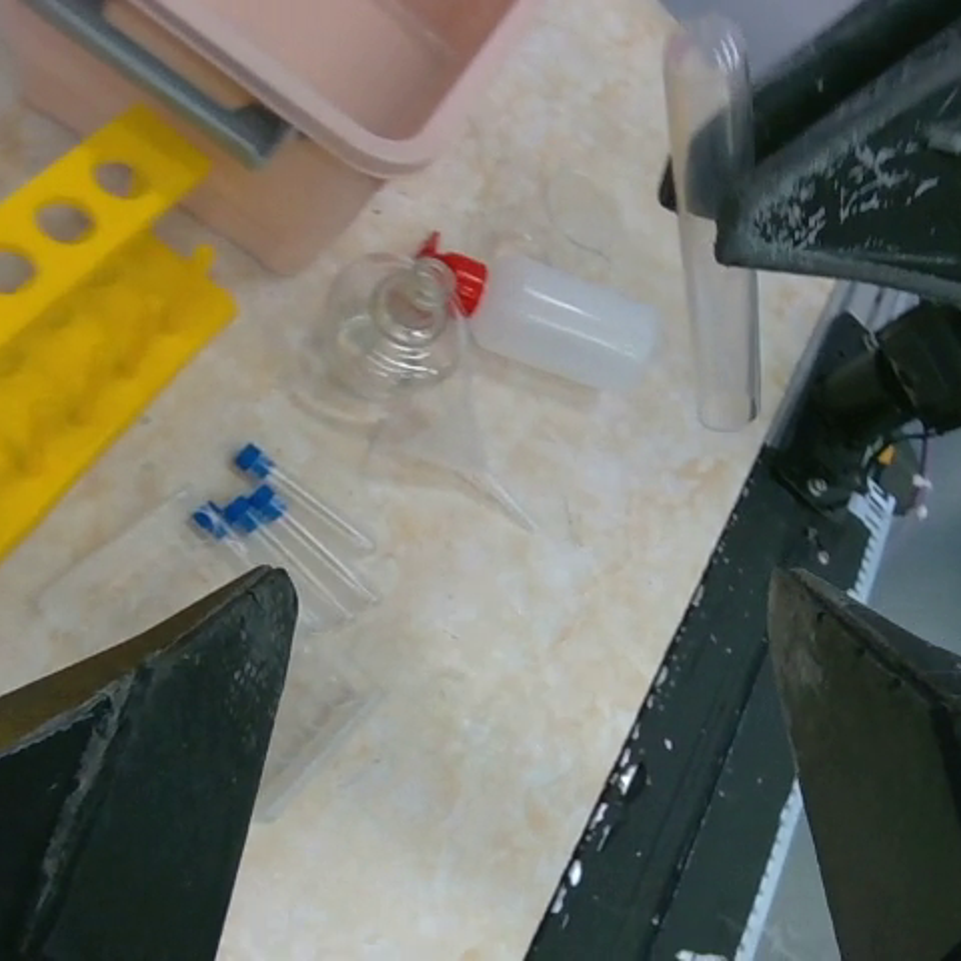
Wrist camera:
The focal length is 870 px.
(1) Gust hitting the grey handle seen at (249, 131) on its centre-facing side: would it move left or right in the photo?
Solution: left
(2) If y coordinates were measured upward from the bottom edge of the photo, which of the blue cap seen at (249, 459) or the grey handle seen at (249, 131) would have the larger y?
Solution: the grey handle
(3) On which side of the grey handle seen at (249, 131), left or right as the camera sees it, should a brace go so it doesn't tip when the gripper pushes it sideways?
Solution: left
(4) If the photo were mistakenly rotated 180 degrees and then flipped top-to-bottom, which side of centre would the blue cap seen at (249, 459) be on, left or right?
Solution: right
